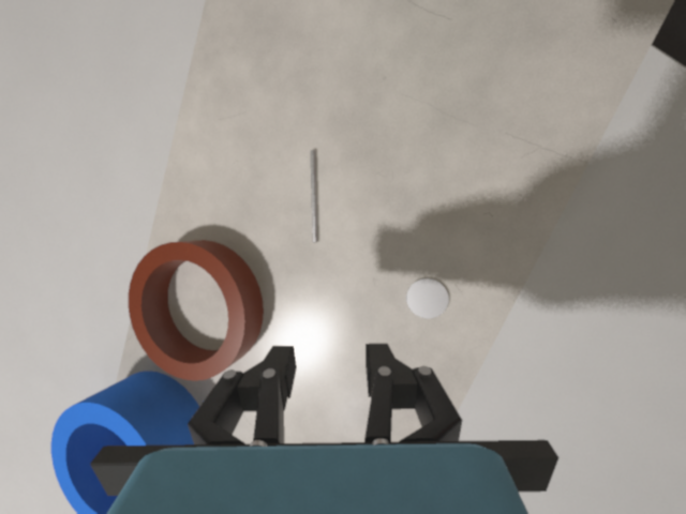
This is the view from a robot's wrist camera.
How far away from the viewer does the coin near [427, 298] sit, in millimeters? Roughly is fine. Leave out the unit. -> 185
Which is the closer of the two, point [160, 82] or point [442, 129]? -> point [442, 129]
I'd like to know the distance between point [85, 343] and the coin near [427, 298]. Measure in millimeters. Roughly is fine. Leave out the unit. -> 317
